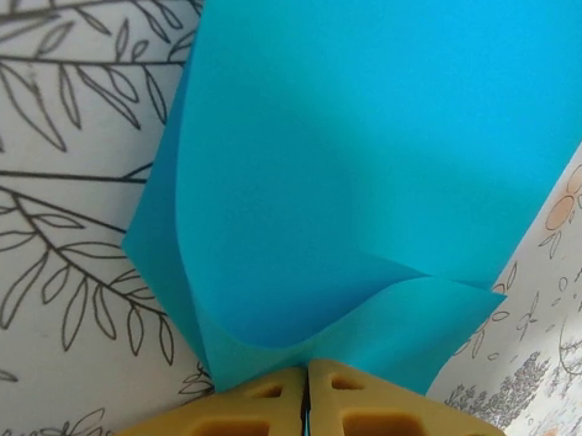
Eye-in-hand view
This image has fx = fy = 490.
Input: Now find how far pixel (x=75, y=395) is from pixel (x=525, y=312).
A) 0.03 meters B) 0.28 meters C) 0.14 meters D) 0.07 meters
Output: C) 0.14 meters
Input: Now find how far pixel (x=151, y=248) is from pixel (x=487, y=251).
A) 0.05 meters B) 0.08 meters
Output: B) 0.08 meters
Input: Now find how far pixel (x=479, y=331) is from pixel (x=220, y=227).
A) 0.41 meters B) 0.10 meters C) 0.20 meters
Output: B) 0.10 meters
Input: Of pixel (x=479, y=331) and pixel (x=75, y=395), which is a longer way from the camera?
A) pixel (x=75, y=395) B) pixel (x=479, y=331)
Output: B) pixel (x=479, y=331)
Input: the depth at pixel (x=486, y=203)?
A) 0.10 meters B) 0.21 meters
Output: A) 0.10 meters
